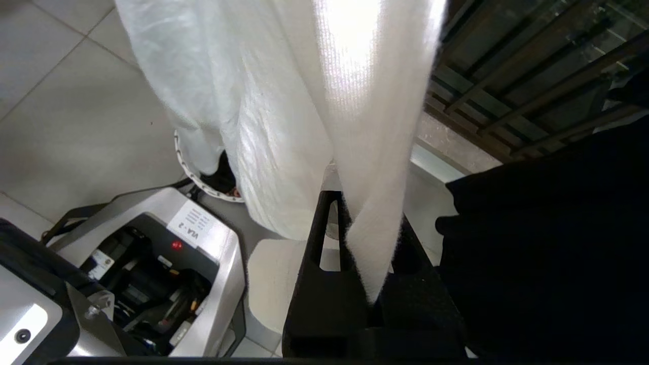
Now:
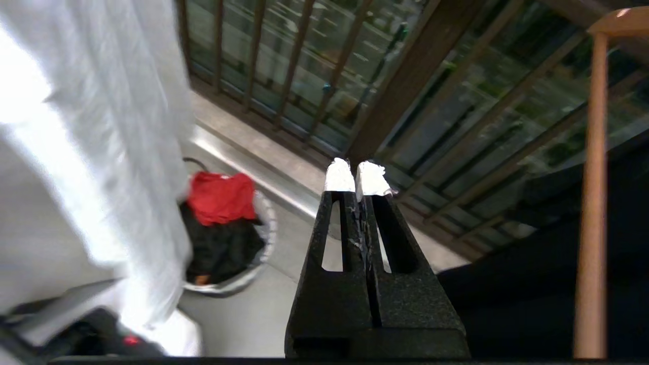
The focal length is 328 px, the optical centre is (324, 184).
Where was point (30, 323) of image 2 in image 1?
[84, 226]
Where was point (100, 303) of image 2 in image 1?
[145, 210]
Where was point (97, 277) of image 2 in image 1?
[140, 185]
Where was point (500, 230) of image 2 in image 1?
[566, 142]
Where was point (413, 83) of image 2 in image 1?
out of view
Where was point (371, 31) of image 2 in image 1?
out of view
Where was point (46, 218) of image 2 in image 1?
[85, 127]
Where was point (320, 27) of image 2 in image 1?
out of view
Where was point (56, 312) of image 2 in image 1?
[106, 217]
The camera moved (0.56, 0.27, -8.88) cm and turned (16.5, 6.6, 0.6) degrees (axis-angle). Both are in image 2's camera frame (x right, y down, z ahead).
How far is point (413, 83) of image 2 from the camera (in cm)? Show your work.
Same point in image 1: out of view, so can't triangulate
Estimated depth: about 80.1 cm
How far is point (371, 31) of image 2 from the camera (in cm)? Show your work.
Same point in image 1: out of view, so can't triangulate
Estimated depth: about 77.8 cm
